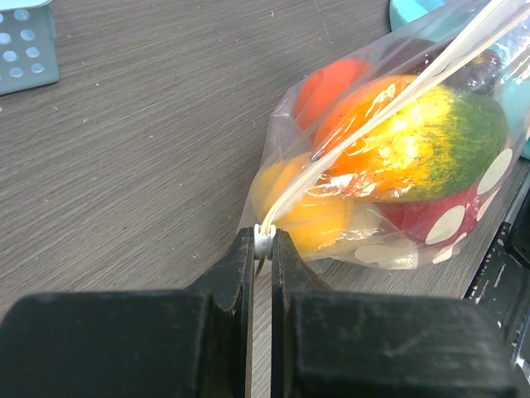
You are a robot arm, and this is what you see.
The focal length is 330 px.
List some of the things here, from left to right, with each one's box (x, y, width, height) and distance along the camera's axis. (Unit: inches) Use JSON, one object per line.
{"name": "light blue plastic basket", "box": [0, 0, 59, 95], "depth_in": 8.8}
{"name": "yellow orange toy fruit", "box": [250, 153, 101, 104], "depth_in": 6.3}
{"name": "red toy fruit", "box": [293, 59, 77, 72], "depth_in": 8.9}
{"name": "yellow orange toy fruit", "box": [313, 75, 195, 127], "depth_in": 6.3}
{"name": "dark purple toy eggplant", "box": [378, 38, 125, 58], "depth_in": 6.7}
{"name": "red toy fruit", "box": [379, 186, 100, 60], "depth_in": 7.6}

